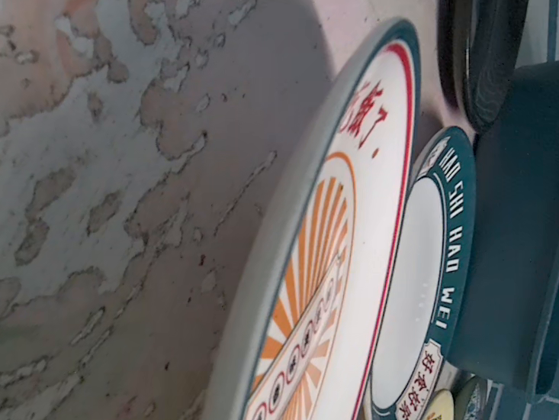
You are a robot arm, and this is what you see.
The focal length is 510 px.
(1) how far apart pixel x=88, y=241 and pixel x=50, y=225
I need it in cm. Tell me briefly.
Solution: A straight line from pixel x=88, y=241 to pixel x=50, y=225 would be 1.2 cm long.
(2) Say which is more distant from the camera: pixel x=293, y=361 or pixel x=451, y=305. Tell me briefly.
Solution: Between pixel x=293, y=361 and pixel x=451, y=305, the greater distance from the camera belongs to pixel x=451, y=305.
(3) Estimate the real-world distance between pixel x=493, y=274 and pixel x=328, y=46. I need it in cm. Tell me briefly.
Solution: Taking depth into account, pixel x=493, y=274 and pixel x=328, y=46 are 25.1 cm apart.
(4) Depth order question: does pixel x=50, y=225 come after pixel x=493, y=274 going away from the camera? Answer yes or no.
Solution: no
(5) Now find how far pixel x=293, y=361 is from pixel x=451, y=305. I need it in cm. Tell me briefly.
Solution: The distance from pixel x=451, y=305 to pixel x=293, y=361 is 27.6 cm.
(6) By what amount is pixel x=328, y=46 deeper than pixel x=88, y=241 (cm)? Tell me briefly.
Solution: Relative to the camera, pixel x=328, y=46 is deeper than pixel x=88, y=241 by 9.9 cm.
